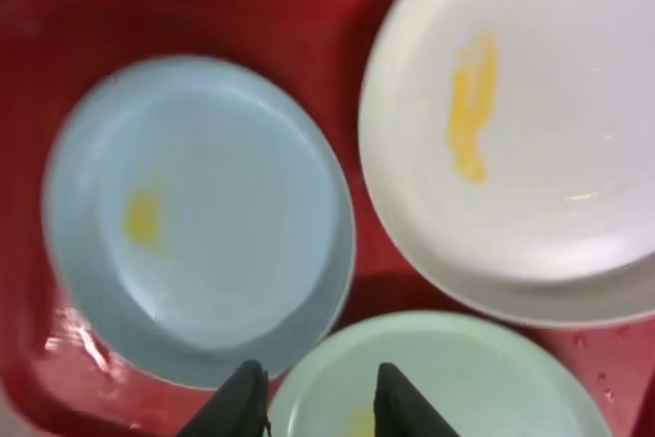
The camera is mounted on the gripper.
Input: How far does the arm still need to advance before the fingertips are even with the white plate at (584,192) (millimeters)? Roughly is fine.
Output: 121 mm
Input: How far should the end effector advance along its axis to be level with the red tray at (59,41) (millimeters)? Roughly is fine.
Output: 199 mm
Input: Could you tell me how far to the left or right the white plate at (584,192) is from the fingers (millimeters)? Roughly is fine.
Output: right 130 mm
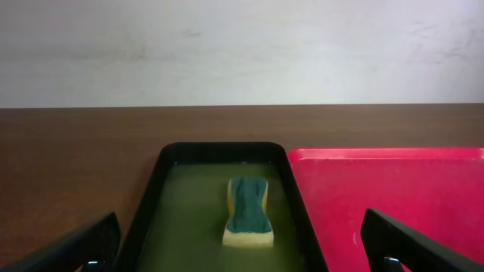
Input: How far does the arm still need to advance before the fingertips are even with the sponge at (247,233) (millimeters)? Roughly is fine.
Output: 118 mm
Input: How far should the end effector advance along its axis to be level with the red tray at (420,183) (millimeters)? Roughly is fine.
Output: 237 mm
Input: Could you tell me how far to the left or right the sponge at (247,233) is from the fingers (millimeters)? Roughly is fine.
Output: right 6 mm
